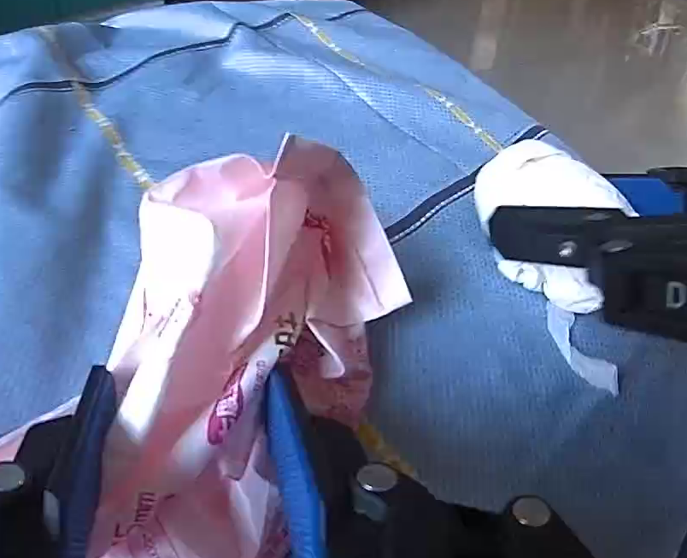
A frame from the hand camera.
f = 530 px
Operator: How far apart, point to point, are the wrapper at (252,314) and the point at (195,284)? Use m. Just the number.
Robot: 0.015
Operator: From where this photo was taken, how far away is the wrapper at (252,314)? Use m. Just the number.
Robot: 0.111
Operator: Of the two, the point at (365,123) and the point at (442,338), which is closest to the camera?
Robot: point at (442,338)
